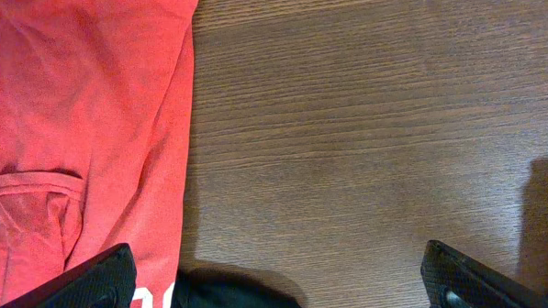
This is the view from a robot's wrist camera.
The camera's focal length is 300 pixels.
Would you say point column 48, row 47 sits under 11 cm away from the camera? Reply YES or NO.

NO

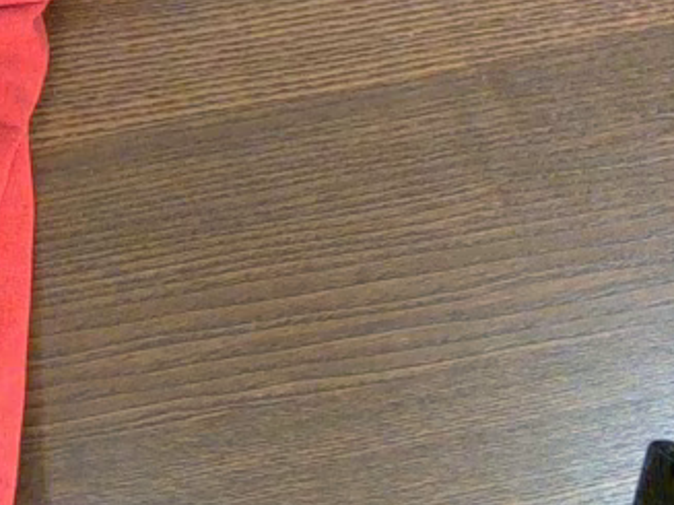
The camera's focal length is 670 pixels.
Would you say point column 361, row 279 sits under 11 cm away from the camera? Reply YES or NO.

NO

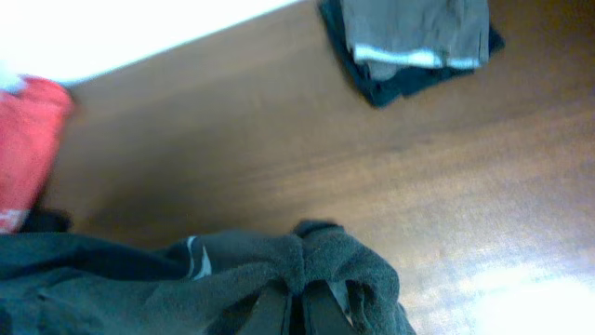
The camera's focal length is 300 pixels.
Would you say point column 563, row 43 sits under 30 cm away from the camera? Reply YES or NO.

NO

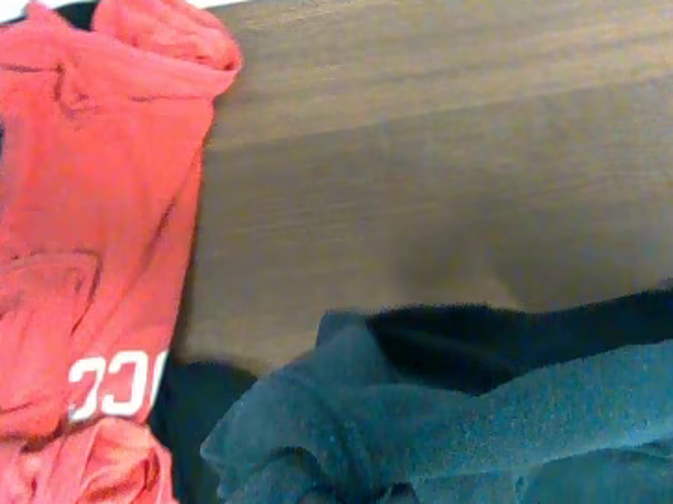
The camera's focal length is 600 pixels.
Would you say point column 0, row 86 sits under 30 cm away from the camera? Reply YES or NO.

NO

